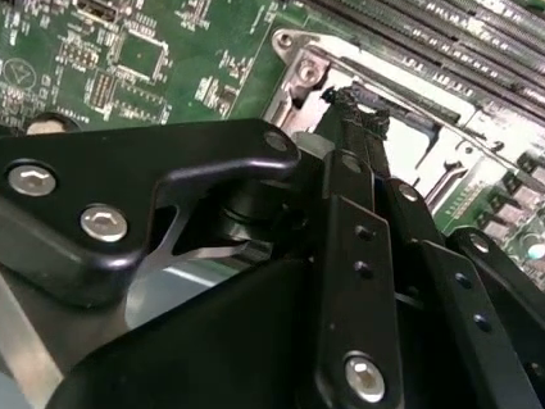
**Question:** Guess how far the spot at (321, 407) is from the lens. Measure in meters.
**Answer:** Approx. 0.061 meters.

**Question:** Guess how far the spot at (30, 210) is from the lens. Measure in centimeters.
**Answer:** Approx. 7.1 centimeters.

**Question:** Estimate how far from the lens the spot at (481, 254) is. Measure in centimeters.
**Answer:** Approx. 11.1 centimeters.

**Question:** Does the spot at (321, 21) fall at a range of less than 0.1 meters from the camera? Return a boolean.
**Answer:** False

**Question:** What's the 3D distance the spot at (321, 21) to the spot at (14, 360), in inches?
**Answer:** Approx. 5.5 inches.

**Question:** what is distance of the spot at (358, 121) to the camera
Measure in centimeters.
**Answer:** Approx. 15.0 centimeters.

